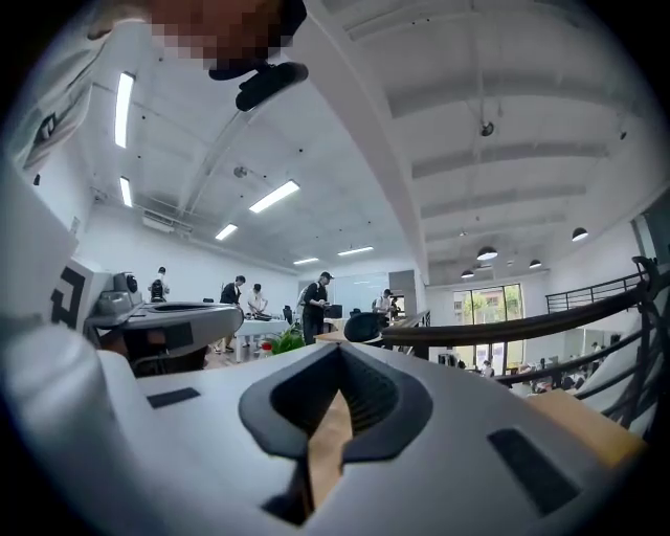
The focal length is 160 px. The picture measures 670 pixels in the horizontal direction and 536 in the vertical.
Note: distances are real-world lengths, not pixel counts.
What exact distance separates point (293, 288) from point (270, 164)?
5449 mm

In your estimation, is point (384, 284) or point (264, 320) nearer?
point (264, 320)

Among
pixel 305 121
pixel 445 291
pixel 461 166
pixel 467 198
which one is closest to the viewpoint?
pixel 305 121

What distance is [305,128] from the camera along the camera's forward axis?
80.10 inches

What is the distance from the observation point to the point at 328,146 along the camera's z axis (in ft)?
7.815

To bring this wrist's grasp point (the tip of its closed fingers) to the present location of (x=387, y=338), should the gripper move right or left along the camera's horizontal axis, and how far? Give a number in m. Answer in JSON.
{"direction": "right", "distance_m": 0.248}

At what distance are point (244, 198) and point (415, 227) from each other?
160.21 inches

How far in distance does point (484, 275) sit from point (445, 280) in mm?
1744

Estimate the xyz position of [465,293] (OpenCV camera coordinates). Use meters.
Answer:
(5.572, 1.194, 5.789)

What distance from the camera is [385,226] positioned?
5036mm

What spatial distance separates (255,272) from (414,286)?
19.964 ft

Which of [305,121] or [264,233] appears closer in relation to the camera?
[305,121]

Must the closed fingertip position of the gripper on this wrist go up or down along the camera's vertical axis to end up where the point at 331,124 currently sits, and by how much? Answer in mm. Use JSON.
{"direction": "up", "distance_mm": 2274}

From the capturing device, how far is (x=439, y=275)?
6.445 m

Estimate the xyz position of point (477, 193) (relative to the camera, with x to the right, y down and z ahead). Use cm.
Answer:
(355.7, -186.5, 302.9)

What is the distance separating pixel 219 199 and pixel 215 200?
0.562ft

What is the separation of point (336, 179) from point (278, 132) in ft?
4.937

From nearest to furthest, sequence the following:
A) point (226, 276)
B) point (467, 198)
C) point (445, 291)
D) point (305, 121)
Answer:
point (305, 121) → point (467, 198) → point (226, 276) → point (445, 291)

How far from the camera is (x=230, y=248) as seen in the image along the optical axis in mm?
5081

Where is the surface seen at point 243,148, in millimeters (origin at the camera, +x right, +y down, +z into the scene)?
(-1729, -2168, 2244)

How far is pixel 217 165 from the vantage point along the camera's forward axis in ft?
7.335

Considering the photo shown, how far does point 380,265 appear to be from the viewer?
5.848 m

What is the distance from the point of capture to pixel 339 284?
642.4 cm

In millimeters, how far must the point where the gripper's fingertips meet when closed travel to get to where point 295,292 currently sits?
7416

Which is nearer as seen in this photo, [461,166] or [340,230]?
[461,166]

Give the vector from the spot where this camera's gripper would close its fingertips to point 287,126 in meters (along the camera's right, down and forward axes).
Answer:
(-0.797, -2.286, 1.860)

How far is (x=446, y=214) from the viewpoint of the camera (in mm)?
3794
